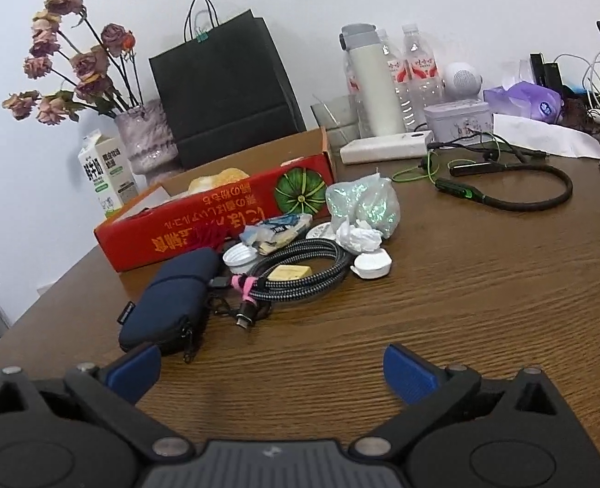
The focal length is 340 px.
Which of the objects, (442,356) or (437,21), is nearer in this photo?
(442,356)

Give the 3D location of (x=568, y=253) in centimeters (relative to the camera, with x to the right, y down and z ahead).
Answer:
(20.1, 0.3, 19.9)

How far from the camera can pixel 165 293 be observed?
26.4 centimetres

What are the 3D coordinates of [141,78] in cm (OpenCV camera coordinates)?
(-36.5, -39.9, 68.3)

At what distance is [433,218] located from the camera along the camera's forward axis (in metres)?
0.31

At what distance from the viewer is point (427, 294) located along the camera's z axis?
0.22m

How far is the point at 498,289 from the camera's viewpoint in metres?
0.20

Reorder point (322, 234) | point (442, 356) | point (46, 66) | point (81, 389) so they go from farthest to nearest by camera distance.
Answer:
point (46, 66) > point (322, 234) > point (442, 356) > point (81, 389)

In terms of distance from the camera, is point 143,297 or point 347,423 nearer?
point 347,423

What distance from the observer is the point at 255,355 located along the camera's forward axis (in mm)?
214

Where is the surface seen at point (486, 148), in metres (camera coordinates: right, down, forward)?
(0.248, -0.128, 0.397)

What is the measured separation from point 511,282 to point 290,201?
24.3cm

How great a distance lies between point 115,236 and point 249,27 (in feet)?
1.43

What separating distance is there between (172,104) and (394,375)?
2.215ft

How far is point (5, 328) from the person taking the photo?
4.301 feet

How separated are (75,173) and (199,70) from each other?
0.55 m

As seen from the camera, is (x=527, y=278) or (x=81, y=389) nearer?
(x=81, y=389)

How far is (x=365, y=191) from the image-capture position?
277 millimetres

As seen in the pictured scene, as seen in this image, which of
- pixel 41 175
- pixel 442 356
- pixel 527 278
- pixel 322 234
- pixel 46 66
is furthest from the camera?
pixel 41 175

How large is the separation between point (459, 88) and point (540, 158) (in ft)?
0.95

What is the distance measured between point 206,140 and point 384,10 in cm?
46.3

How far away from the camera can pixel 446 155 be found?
45.6cm

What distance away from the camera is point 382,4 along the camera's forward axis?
0.57 m
